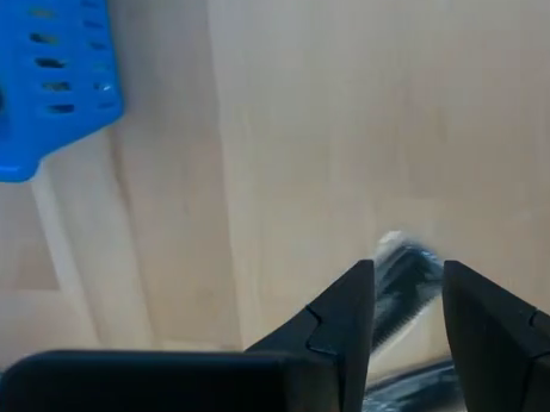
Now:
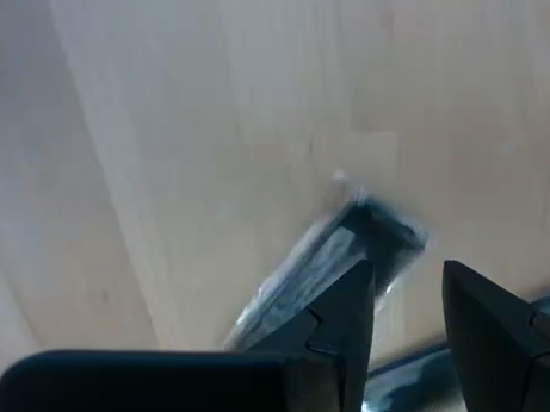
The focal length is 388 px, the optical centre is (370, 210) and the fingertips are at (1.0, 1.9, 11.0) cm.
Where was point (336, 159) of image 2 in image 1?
[392, 215]
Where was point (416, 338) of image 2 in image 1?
[442, 351]
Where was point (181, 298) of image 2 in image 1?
[264, 305]
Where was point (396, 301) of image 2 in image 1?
[425, 322]
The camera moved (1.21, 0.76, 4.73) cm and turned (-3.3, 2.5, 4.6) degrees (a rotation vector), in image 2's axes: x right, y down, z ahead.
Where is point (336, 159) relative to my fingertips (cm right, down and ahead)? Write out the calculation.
Same point in image 1: (392, 215)
Lens distortion: small
Without the rotation = (392, 215) rotated by (3.3, -2.5, -4.6) degrees = (375, 192)
Disparity in x = 375 - 336 = 39 px
Pixels from centre = 375 - 370 = 5 px
Depth = (focal length · move right - pixels from centre · move ahead) / disparity = (388 · 1.21 - 5 · 4.73) / 39 = (469.48 - 23.65) / 39 = 445.83 / 39 = 11.4 cm
Right of the camera = (x - centre x) · depth / focal length = (336 - 370) · 11.4 / 388 = -1.0 cm
Down from the camera = (y - centre y) · depth / focal length = (159 - 210) · 11.4 / 388 = -1.5 cm
From the fingertips = (right, down, depth) - fingertips = (-1.0, -1.5, 11.4) - (1.0, 1.9, 11.0) = (-2.0, -3.4, 0.4) cm
Would the fingertips close on that exact spot? no
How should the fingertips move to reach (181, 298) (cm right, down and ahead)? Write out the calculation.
Same point in image 1: (264, 305)
Lens distortion: small
Without the rotation = (264, 305) rotated by (3.3, -2.5, -4.6) degrees = (254, 291)
Disparity in x = 254 - 181 = 73 px
Pixels from centre = 254 - 370 = -116 px
Depth = (focal length · move right - pixels from centre · move ahead) / disparity = (388 · 1.21 - (-116) · 4.73) / 73 = (469.48 - (-548.68)) / 73 = 1018.16 / 73 = 13.9 cm
Right of the camera = (x - centre x) · depth / focal length = (181 - 370) · 13.9 / 388 = -6.8 cm
Down from the camera = (y - centre y) · depth / focal length = (298 - 210) · 13.9 / 388 = 3.2 cm
From the fingertips = (right, down, depth) - fingertips = (-6.8, 3.2, 13.9) - (1.0, 1.9, 11.0) = (-7.8, 1.3, 2.9) cm
Would the fingertips close on that exact spot? no
